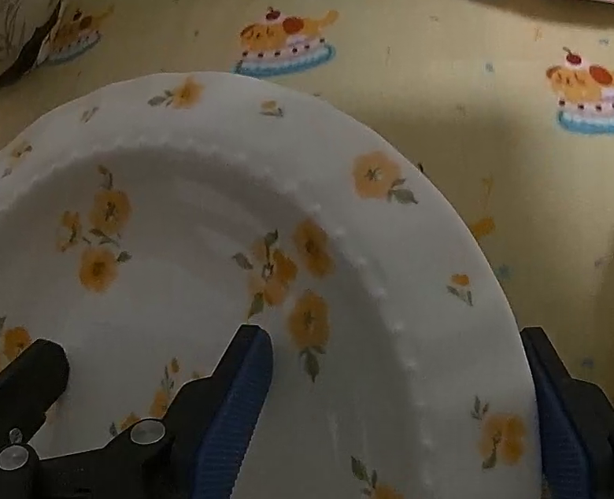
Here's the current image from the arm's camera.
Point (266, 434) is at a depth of 12.3 cm.
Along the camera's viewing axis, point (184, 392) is 9.3 cm out.
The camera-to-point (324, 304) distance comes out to 11.7 cm.
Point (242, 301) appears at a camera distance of 13.4 cm.
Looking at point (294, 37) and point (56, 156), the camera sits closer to point (56, 156).
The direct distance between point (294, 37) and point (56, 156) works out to 9.7 cm.
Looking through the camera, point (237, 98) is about 12.7 cm away.
